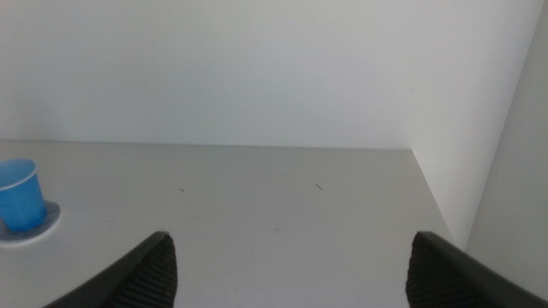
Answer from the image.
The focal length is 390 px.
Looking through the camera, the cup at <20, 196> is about 46.7 cm away.
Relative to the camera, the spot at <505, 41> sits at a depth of 58.4 cm.
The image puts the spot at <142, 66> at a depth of 63.5 cm.
